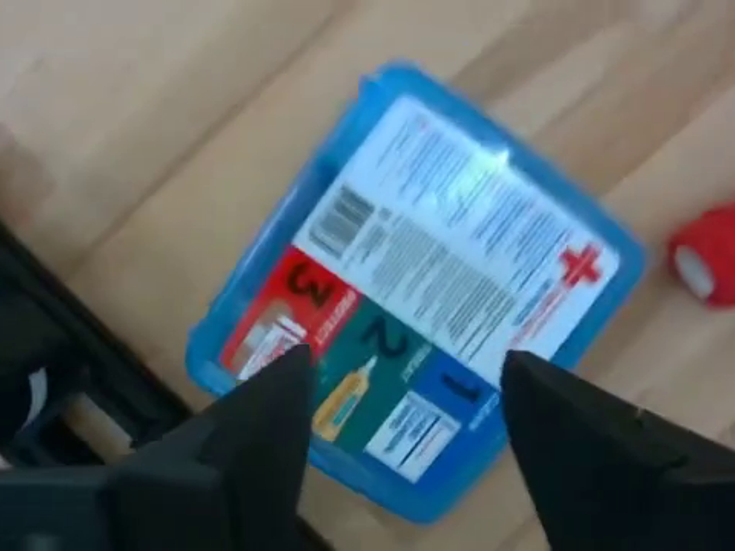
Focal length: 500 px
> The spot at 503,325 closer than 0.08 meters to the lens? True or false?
false
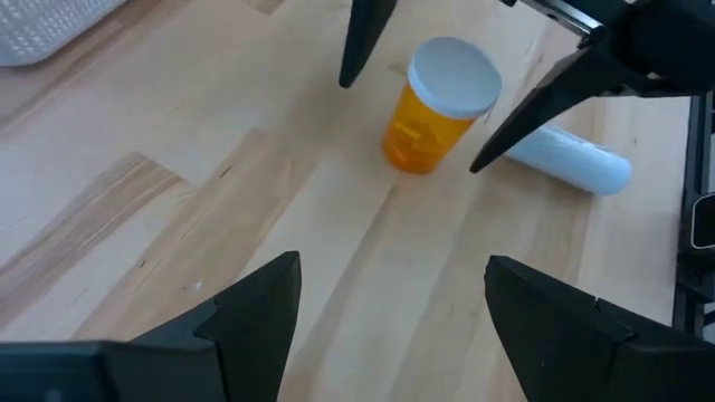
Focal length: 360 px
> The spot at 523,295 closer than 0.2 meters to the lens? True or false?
true
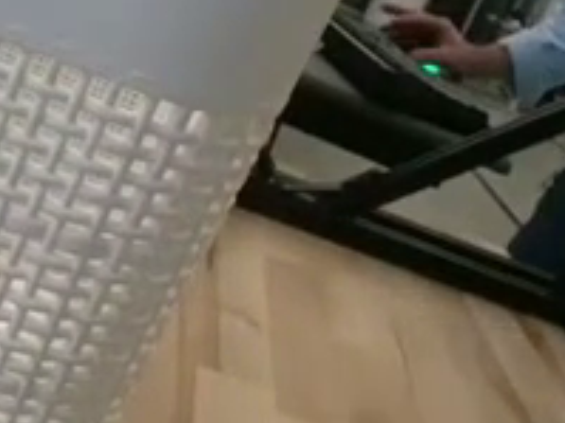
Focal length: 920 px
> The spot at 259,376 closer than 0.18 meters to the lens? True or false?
false
